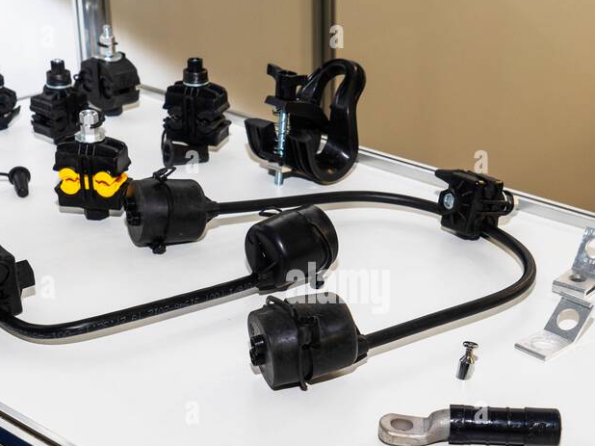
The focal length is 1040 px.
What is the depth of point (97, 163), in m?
1.04
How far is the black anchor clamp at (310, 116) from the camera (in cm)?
114.2
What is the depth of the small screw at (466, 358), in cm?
80.2
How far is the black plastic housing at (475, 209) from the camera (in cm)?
102.2
